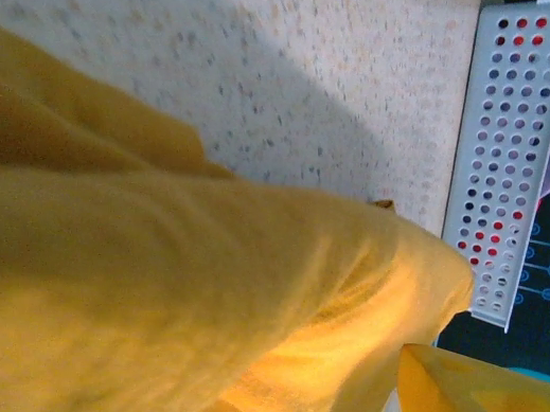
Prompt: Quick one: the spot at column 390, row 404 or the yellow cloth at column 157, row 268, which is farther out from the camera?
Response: the spot at column 390, row 404

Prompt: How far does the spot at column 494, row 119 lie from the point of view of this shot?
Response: 38.7 centimetres

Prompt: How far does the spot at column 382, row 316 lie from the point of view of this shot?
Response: 13.9 centimetres

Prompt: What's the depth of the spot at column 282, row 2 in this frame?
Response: 13.1 centimetres

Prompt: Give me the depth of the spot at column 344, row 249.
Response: 9.8 centimetres

